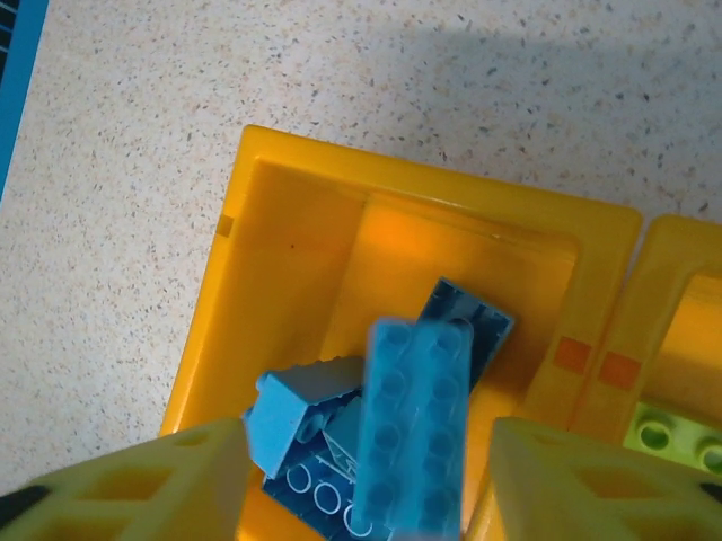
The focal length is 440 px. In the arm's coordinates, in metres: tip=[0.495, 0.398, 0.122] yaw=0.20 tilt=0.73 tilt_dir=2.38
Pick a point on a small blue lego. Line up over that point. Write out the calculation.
Small blue lego: pixel (412, 438)
Going straight down, the gripper lands at: (427, 410)
Offset right in the picture ≈ -0.004 m
Offset up in the picture ≈ -0.008 m
Picture right, in the arm's axes = (cos(yaw), sin(yaw)) = (cos(0.20), sin(0.20)) = (0.980, 0.199)
Picture up, in the arm's axes = (-sin(yaw), cos(yaw)) = (-0.199, 0.980)
Move = offset right * picture right + offset up * picture up = -0.004 * (0.980, 0.199) + (-0.008) * (-0.199, 0.980) = (-0.002, -0.009) m
Target = tip + move = (0.495, 0.398) + (-0.002, -0.009) = (0.493, 0.389) m
Length of the move = sqrt((-0.002)^2 + (-0.009)^2) = 0.009 m
Already lined up (within 0.02 m)? 0.009 < 0.02, so yes
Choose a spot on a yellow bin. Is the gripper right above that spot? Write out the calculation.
Yellow bin: pixel (336, 237)
Going straight down, the gripper lands at: (427, 410)
Offset right in the picture ≈ -0.056 m
Offset up in the picture ≈ 0.063 m
Picture right, in the arm's axes = (cos(yaw), sin(yaw)) = (cos(0.20), sin(0.20)) = (0.980, 0.199)
Picture up, in the arm's axes = (-sin(yaw), cos(yaw)) = (-0.199, 0.980)
Move = offset right * picture right + offset up * picture up = -0.056 * (0.980, 0.199) + 0.063 * (-0.199, 0.980) = (-0.067, 0.051) m
Target = tip + move = (0.495, 0.398) + (-0.067, 0.051) = (0.428, 0.449) m
Length of the move = sqrt((-0.067)^2 + 0.051^2) = 0.084 m
Lined up (within 0.02 m)? 0.084 >= 0.02, so no
